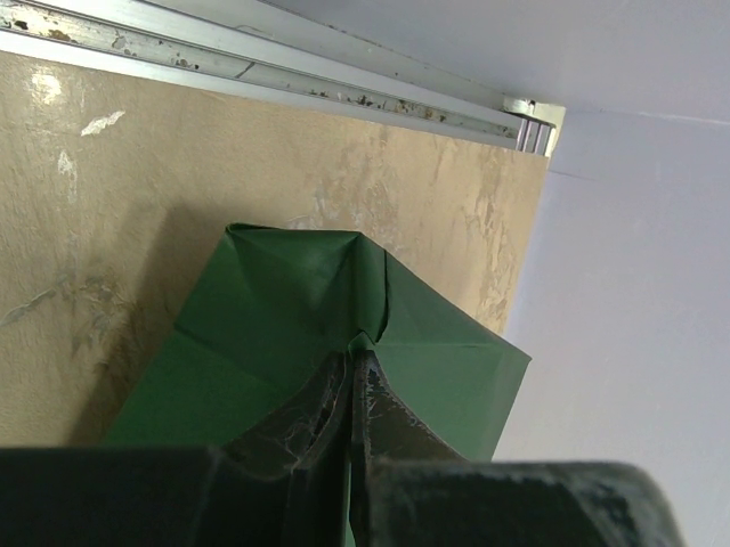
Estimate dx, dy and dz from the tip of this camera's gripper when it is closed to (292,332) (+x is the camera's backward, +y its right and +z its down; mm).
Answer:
(-34, -24, -4)

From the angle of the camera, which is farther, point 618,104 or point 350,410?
point 618,104

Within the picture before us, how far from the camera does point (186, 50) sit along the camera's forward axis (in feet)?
0.653

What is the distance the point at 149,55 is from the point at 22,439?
0.146 metres

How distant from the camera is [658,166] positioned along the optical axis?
0.440 meters

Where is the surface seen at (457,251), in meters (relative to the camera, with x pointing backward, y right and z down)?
(-0.379, 0.072, -0.017)

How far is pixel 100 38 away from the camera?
6.88 inches

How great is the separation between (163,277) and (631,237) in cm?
42.7

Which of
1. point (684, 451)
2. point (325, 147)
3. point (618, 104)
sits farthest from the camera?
point (684, 451)

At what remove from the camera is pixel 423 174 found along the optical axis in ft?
1.016

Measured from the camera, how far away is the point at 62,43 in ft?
0.537

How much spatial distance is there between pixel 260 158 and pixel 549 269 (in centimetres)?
38.4

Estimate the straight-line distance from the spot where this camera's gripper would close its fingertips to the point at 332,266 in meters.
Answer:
0.051

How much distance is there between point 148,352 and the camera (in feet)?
0.645

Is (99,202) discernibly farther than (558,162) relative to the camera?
No

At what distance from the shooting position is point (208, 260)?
0.200m

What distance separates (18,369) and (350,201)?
0.163 m

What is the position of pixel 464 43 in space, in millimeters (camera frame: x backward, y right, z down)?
(-280, 57, -132)

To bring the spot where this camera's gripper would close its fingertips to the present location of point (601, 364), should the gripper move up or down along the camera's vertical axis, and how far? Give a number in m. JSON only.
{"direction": "down", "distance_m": 0.066}

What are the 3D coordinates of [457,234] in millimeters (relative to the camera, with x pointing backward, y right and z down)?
(-369, 70, -29)

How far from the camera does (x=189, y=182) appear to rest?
0.616ft

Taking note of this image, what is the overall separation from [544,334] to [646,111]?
235 millimetres

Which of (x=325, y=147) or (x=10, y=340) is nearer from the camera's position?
(x=10, y=340)

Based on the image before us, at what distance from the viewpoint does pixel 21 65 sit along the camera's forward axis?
13.8cm

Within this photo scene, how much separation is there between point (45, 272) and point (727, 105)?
42.1cm

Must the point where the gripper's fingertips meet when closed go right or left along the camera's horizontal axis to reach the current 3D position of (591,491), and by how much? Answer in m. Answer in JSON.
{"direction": "right", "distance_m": 0.018}

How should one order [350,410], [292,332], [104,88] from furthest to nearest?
[292,332]
[104,88]
[350,410]
